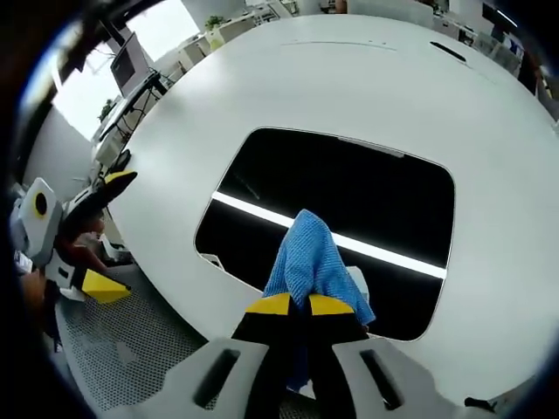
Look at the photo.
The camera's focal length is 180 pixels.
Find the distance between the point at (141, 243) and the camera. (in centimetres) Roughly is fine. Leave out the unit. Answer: 21
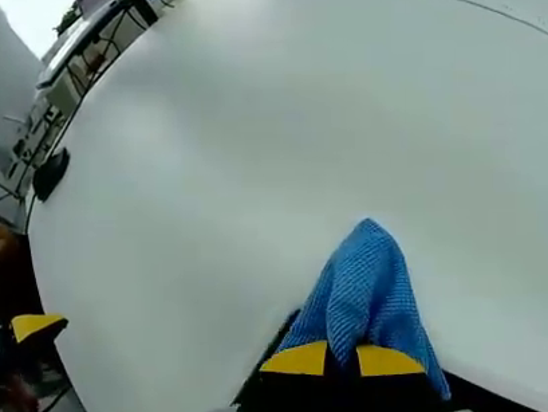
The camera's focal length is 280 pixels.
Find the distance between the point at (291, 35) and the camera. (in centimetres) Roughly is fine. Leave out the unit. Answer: 25
